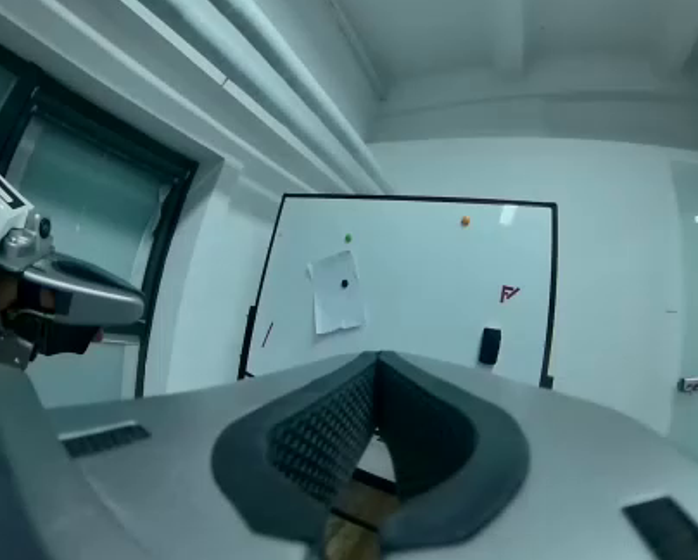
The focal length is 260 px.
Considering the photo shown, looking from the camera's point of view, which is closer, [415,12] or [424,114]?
[415,12]

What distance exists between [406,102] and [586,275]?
6.591 feet

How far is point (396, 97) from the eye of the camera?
6.658 ft

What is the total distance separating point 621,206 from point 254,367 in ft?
7.357

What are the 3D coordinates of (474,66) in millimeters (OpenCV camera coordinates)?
(1117, -1880, 1672)

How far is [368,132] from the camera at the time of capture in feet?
6.869

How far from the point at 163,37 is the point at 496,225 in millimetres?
1442

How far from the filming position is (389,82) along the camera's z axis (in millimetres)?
2084

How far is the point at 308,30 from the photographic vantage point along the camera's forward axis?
4.090ft

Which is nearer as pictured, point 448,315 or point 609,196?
point 448,315

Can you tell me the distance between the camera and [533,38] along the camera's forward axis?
1.243 m

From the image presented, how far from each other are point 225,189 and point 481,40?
2.247 m

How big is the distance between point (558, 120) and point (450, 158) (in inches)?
37.96

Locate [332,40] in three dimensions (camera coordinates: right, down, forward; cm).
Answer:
(-17.4, -177.5, 145.5)

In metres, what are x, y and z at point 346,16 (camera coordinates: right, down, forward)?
(-0.079, -2.040, 1.409)

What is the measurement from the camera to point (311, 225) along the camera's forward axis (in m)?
1.162

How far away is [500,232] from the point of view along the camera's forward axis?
801 mm

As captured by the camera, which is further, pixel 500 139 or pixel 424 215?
pixel 500 139

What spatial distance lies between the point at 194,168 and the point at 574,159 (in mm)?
2365

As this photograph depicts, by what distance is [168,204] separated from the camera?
122.1 cm

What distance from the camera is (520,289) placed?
2.488 ft
